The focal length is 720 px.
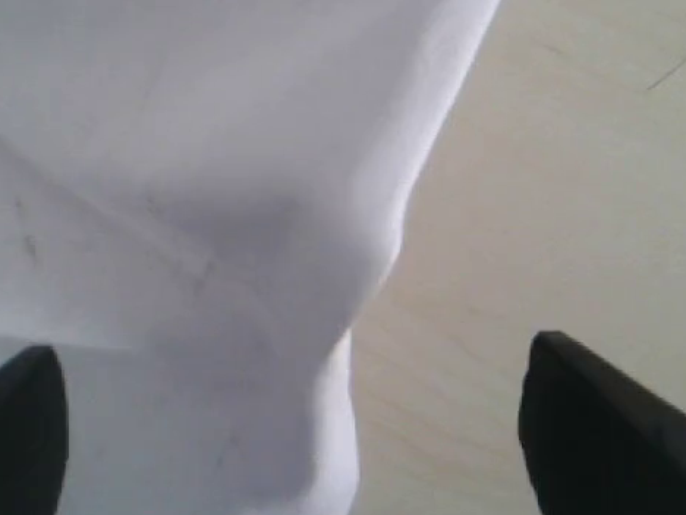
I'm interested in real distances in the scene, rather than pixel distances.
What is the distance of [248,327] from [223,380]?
0.02 m

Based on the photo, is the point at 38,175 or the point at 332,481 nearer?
the point at 38,175

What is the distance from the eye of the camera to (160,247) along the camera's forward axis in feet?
0.60

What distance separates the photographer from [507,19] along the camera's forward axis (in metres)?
0.17

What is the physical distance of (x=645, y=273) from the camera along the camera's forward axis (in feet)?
0.64

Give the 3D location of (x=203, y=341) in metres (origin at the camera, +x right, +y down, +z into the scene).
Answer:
(-0.037, 0.022, 0.191)

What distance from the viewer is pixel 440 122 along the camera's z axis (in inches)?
6.87

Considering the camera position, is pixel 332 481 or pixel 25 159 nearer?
pixel 25 159

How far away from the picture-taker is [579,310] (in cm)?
19.9

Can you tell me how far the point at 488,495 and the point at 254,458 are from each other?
0.390ft

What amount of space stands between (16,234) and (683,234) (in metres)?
0.17

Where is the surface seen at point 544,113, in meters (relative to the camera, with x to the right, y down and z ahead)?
(0.048, -0.035, 0.175)

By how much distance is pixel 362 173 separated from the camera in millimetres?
178

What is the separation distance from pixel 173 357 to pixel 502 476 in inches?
4.66

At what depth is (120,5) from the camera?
15.7 cm

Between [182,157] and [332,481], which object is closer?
[182,157]

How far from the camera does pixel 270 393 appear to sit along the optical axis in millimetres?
199

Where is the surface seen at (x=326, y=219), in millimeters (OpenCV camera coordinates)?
(-4, -10, 182)

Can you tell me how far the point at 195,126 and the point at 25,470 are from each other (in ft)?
0.35

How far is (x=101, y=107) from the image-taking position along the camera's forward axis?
0.17 metres

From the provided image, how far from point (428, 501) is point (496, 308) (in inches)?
2.55
